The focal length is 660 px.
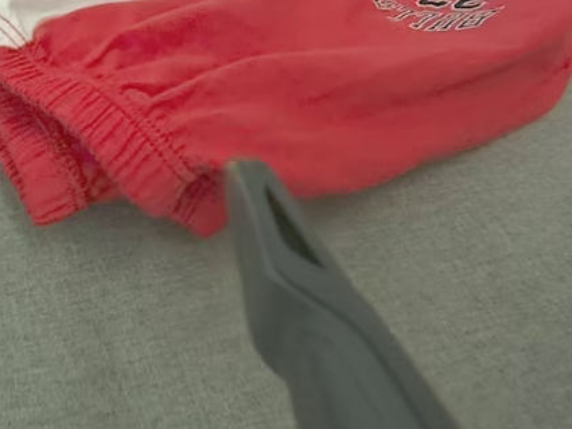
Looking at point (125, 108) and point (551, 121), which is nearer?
point (125, 108)

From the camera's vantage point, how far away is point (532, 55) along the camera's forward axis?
29.0 centimetres

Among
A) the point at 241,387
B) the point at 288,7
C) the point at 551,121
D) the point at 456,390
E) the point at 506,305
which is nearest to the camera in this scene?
the point at 241,387

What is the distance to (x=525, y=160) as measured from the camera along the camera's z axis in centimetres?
29.0

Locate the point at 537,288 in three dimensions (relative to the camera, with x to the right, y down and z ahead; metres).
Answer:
(0.077, 0.022, 0.248)

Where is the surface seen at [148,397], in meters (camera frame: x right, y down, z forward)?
(-0.037, 0.049, 0.184)

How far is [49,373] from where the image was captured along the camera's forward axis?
7.03 inches

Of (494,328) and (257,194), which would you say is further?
(494,328)

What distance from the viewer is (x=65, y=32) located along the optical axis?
0.204 metres

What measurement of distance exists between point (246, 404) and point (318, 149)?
7.6 cm

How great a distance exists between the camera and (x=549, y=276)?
0.830 feet

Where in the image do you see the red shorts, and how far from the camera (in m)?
(306, 63), 0.217 m

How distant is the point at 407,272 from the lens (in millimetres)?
236

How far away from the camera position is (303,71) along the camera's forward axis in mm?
215

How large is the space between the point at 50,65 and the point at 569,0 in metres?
0.224

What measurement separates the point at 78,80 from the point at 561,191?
0.619 feet

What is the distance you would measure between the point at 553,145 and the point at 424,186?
0.068 metres

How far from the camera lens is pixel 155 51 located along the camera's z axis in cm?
21.3
